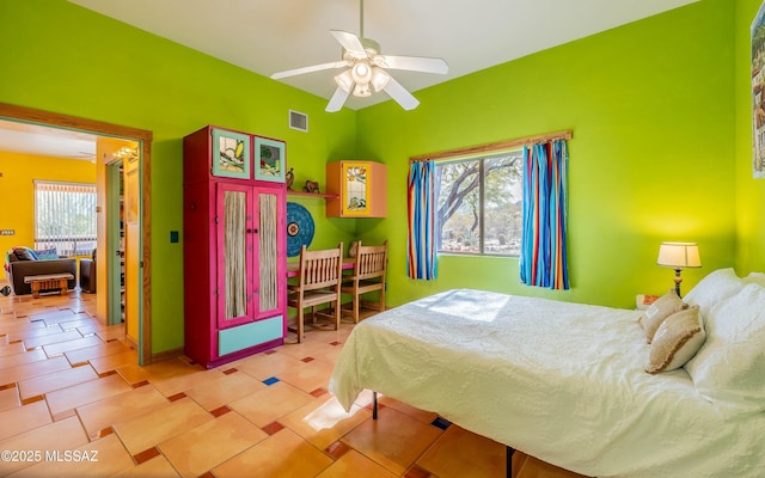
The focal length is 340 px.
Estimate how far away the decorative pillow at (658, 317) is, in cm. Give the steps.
Edge pixels: (642, 331), (678, 296)
Physical size ≈ 26.7 cm
Apparent size = √((678 − 642)² + (331 − 296)²) = 50 px
Distance from the camera = focal length × physical size ÷ apparent size = 340 × 26.7 ÷ 50 = 181.6 cm
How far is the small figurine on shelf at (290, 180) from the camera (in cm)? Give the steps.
Edge pixels: (290, 167), (290, 190)
Physical size ≈ 27.2 cm
Apparent size = 190 − 167 = 23 px
Distance from the camera = focal length × physical size ÷ apparent size = 340 × 27.2 ÷ 23 = 402.1 cm
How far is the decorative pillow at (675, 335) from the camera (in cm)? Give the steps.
Edge pixels: (699, 308), (644, 370)
Physical size ≈ 34.0 cm
Apparent size = √((699 − 644)² + (370 − 308)²) = 83 px
Distance from the camera = focal length × physical size ÷ apparent size = 340 × 34.0 ÷ 83 = 139.3 cm
